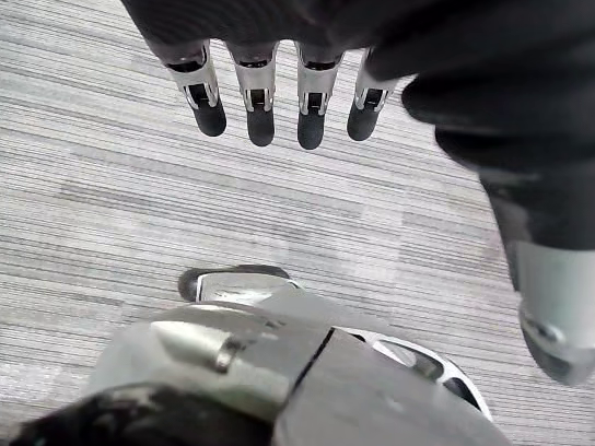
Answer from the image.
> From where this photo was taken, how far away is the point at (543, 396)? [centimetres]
66.6 cm
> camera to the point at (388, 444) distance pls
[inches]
4.7 in
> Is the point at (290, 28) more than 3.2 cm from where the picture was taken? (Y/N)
Y
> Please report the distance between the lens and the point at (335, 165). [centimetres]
61.8 cm
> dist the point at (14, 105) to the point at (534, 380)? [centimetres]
106.5 cm
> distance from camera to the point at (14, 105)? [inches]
21.3 in
